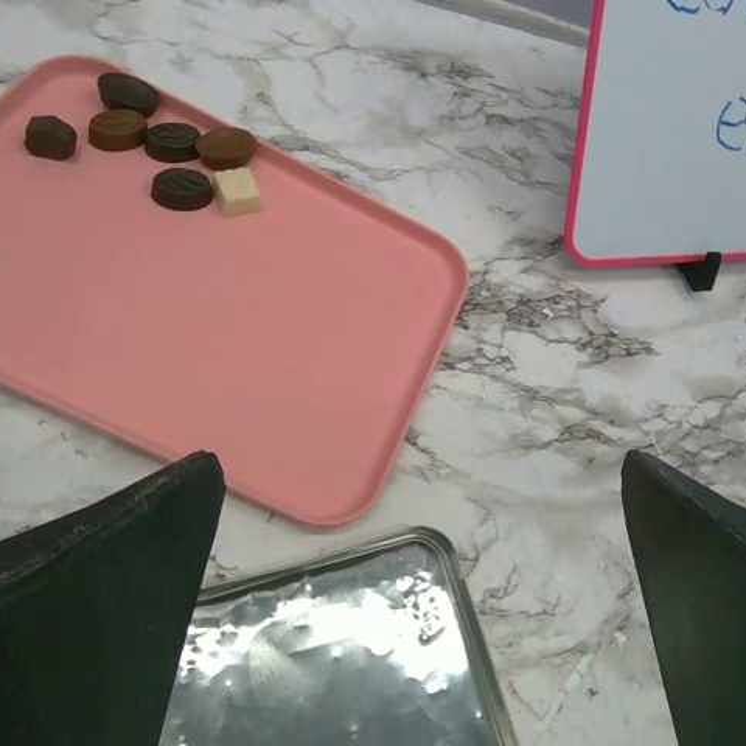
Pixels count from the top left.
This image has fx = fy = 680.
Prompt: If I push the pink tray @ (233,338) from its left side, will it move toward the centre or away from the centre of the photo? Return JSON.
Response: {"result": "toward the centre"}

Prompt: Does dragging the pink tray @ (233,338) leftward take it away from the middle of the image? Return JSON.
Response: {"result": "yes"}

